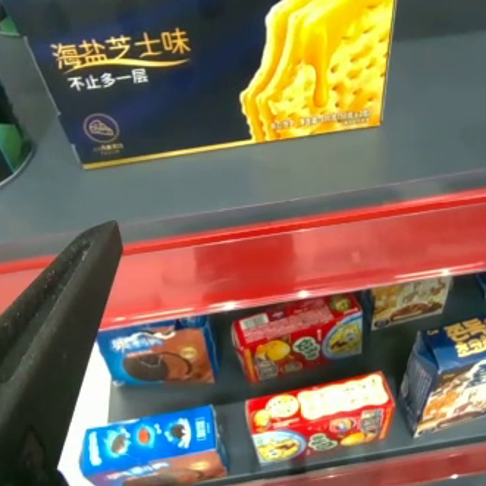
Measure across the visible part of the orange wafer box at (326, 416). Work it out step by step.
Physical size ≈ 12.9 cm
Opposite edges: (251, 433), (393, 402)
Size in pixels = √((393 − 251)² + (433 − 402)²) = 145 px
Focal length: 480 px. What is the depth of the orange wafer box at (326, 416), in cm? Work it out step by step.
Distance from the camera = focal length × physical size ÷ size in pixels = 480 × 12.9 ÷ 145 = 42.7 cm
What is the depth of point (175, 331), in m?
0.48
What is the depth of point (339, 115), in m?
0.22
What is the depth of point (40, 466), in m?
0.08
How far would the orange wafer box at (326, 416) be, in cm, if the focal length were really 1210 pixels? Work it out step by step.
Distance from the camera = focal length × physical size ÷ size in pixels = 1210 × 12.9 ÷ 145 = 107.6 cm
